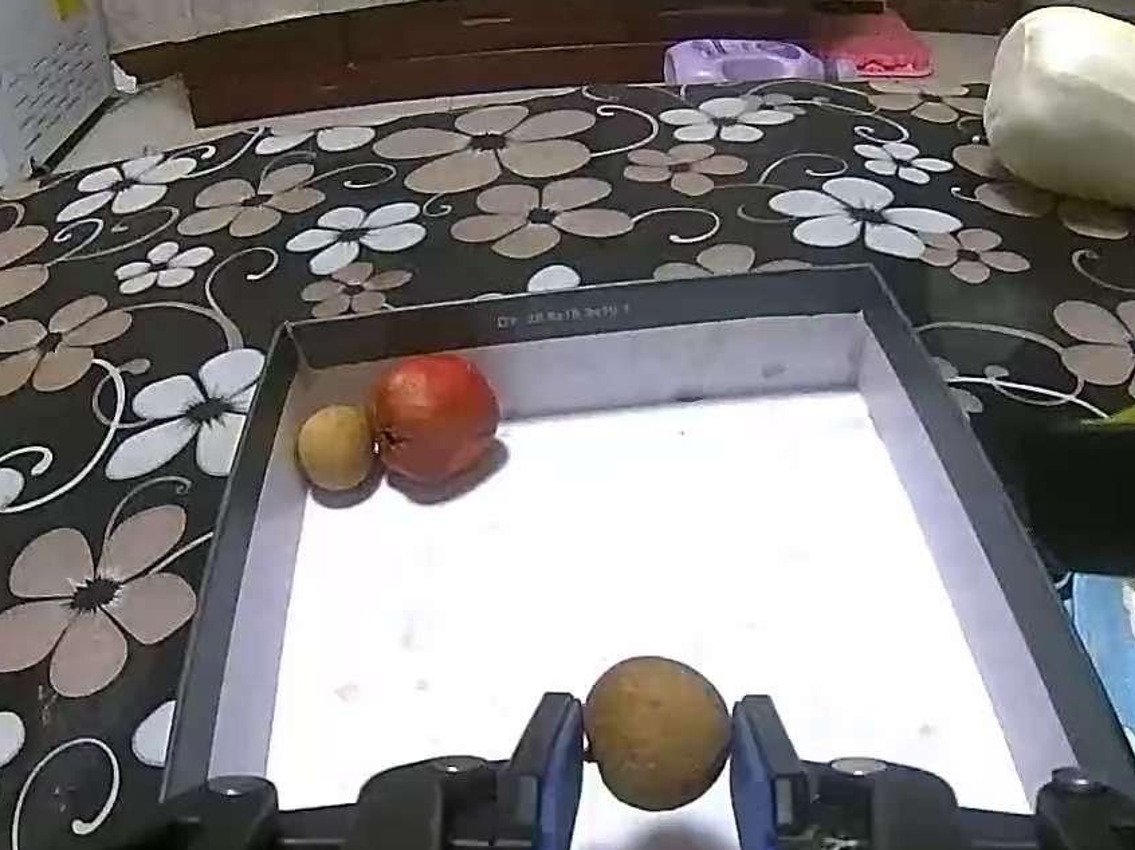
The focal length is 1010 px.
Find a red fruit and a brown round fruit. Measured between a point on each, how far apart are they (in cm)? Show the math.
Red fruit: pixel (432, 410), depth ≈ 25.7 cm
Brown round fruit: pixel (656, 719), depth ≈ 14.3 cm
Difference across the image ≈ 7.9 cm
Depth difference = 25.7 - 14.3 = 11.4 cm
Distance = sqrt(difference across the image^2 + depth difference^2) = sqrt(7.9^2 + 11.4^2) = 13.9 cm
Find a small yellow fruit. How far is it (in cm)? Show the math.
Pixel: (336, 447)
Edge pixels: (335, 405), (335, 491)
Size in the image = 491 - 405 = 86 px
Physical size ≈ 2.3 cm
Distance = focal length * physical size / size in the image = 1010 * 2.3 / 86 = 27.0 cm
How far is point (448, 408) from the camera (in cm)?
25.8
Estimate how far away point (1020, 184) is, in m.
0.426
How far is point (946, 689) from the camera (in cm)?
22.2
